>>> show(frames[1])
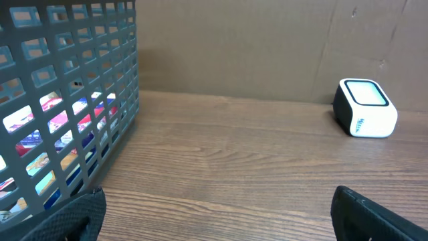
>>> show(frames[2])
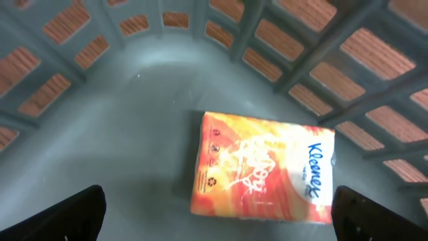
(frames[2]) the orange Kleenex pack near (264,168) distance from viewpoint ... 10.5 centimeters
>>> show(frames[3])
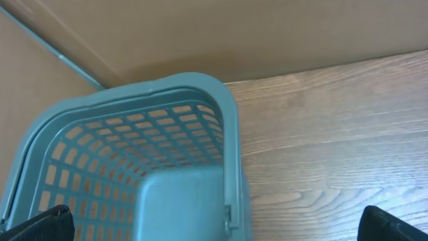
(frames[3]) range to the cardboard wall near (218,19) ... 50.2 centimeters
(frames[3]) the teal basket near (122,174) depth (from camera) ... 51.6 centimeters
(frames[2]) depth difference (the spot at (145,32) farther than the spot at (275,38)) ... 3.1 centimeters
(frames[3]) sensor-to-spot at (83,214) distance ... 42.8 centimeters
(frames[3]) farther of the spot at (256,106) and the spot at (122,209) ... the spot at (256,106)
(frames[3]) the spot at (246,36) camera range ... 53.8 centimeters
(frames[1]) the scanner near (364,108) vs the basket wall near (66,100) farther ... the scanner
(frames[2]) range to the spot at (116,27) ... 12.8 centimeters
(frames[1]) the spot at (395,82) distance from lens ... 54.9 centimeters
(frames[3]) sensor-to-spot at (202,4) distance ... 47.7 centimeters
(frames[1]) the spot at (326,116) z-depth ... 53.2 centimeters
